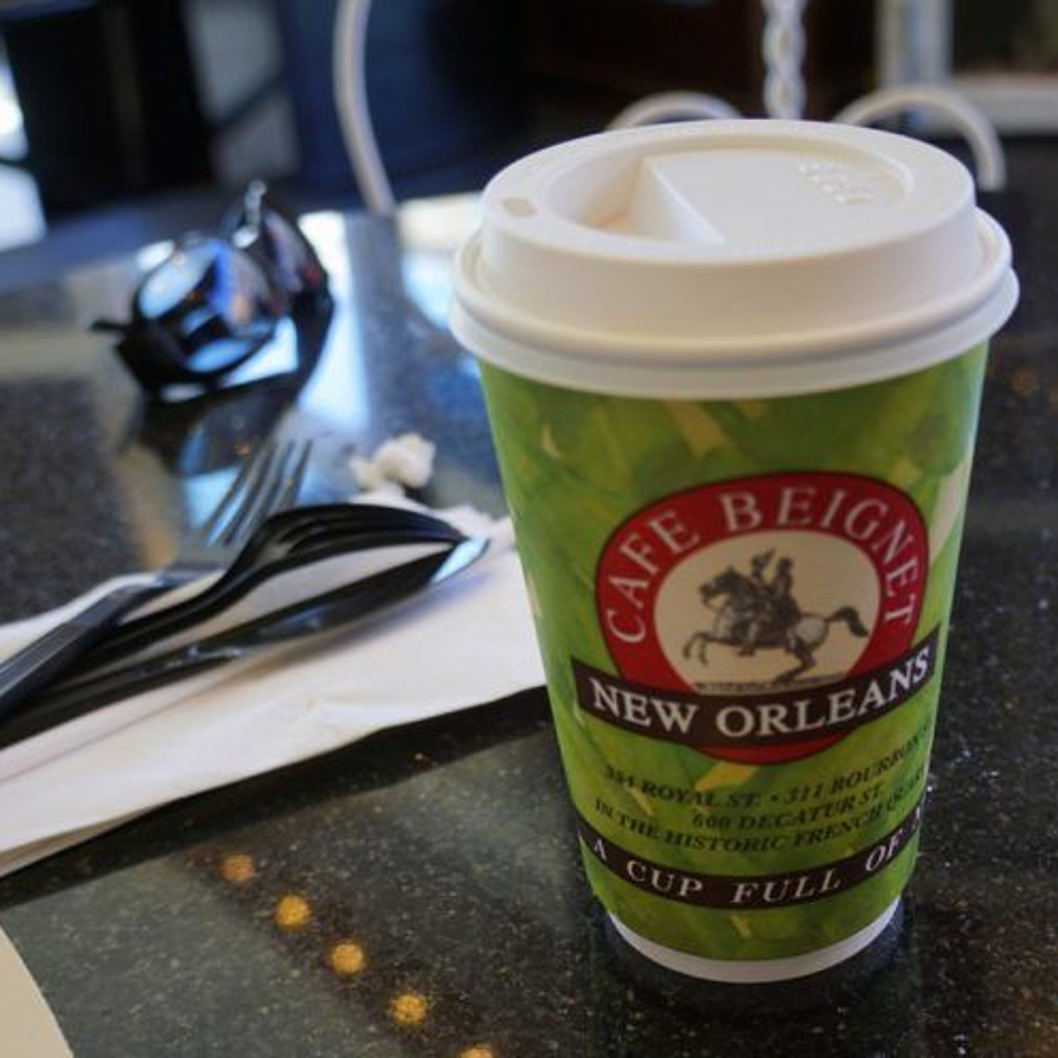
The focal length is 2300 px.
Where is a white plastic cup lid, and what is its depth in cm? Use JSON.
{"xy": [730, 261], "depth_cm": 36.2}
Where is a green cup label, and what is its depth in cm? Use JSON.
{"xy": [743, 640], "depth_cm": 38.6}
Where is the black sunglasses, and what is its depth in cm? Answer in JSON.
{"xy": [222, 297], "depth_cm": 74.8}
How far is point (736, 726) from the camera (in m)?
0.395
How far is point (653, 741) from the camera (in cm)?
40.1
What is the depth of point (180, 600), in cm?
55.6
